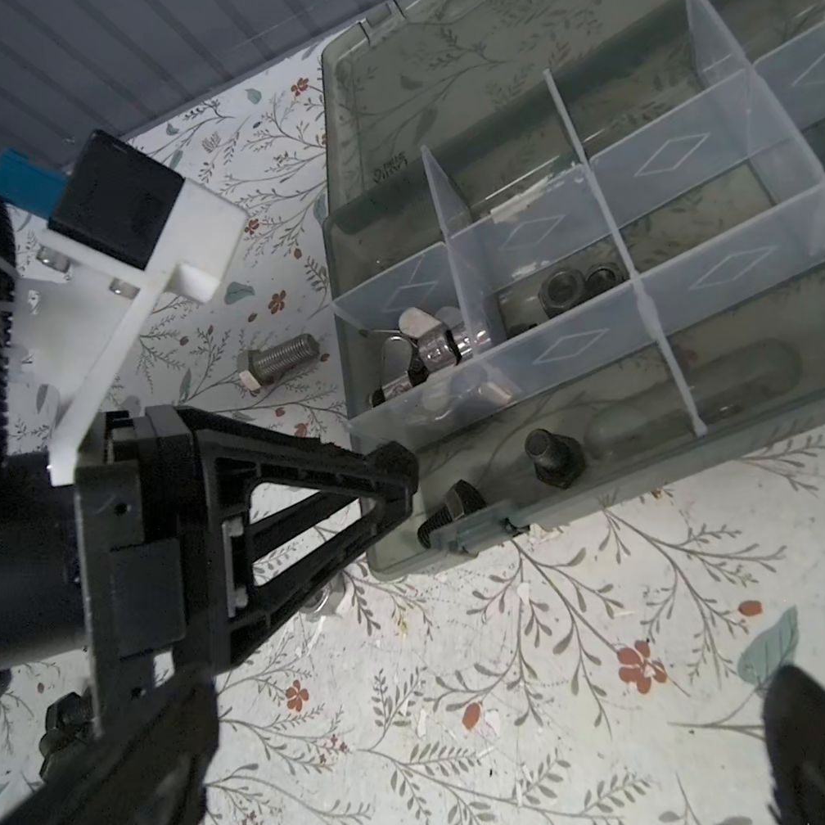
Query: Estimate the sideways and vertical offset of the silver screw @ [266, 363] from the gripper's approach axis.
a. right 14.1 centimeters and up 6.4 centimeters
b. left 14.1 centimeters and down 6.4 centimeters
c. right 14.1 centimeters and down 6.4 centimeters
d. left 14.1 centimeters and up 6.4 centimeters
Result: b.
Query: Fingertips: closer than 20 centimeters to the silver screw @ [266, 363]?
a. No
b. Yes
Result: a.
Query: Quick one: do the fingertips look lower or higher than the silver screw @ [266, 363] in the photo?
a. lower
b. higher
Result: a.
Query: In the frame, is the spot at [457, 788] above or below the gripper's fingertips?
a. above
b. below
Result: b.
